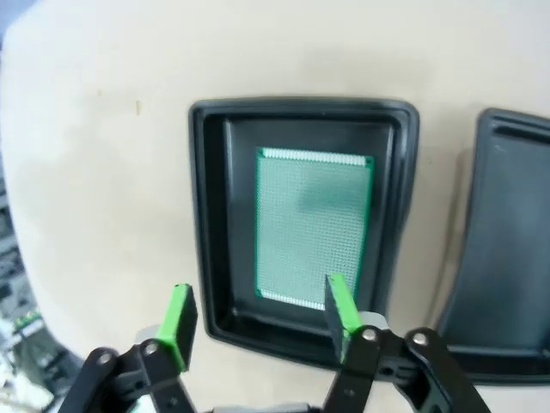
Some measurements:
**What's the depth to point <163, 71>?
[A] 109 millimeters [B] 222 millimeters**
[B]

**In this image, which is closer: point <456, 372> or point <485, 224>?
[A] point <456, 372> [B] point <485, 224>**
[A]

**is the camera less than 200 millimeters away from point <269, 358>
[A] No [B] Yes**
[A]

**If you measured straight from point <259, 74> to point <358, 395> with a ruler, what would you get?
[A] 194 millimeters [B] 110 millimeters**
[A]

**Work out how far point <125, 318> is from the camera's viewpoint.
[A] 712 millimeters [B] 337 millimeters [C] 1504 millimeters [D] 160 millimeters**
[B]

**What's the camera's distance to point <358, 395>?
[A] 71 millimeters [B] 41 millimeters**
[A]

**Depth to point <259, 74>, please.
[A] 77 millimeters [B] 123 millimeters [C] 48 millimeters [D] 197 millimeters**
[D]

